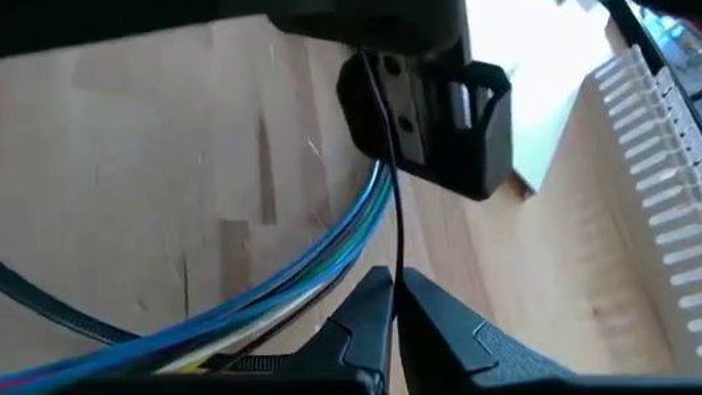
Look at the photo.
Question: How far into the scene is the point at column 648, row 175, counting from the camera?
Answer: Approximately 11.3 in.

Question: How far into the scene is the point at column 469, row 252, counting from the camera?
Answer: Approximately 7.5 in.

Question: How far into the scene is the point at column 190, row 296, counting from the camera?
Answer: Approximately 4.8 in.

Question: How far into the scene is the point at column 579, row 196, counting from the camera?
Answer: Approximately 10.5 in.

